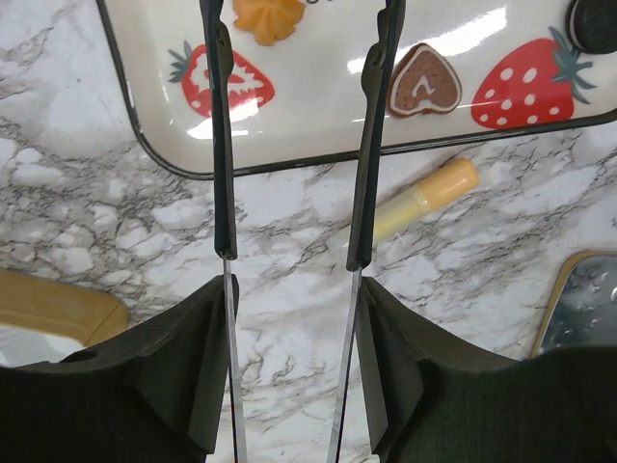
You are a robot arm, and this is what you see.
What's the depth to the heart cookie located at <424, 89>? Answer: Approximately 246 millimeters.
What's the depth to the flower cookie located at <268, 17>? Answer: Approximately 229 millimeters.
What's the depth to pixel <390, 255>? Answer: Approximately 301 millimeters.
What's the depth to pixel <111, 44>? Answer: Approximately 224 millimeters.
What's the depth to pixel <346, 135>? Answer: Approximately 262 millimeters.
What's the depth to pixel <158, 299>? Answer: Approximately 305 millimeters.
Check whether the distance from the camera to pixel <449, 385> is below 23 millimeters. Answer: No.
